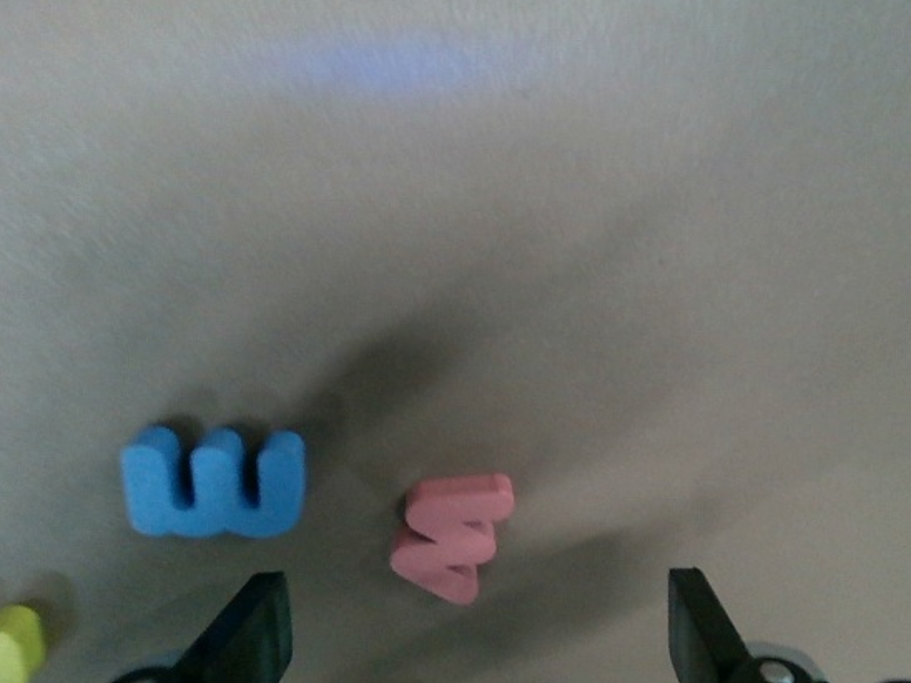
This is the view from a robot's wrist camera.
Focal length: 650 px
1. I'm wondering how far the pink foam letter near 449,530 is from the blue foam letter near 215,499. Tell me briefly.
approx 2.1 inches
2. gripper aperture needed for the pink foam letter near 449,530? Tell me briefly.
0.9 inches wide.
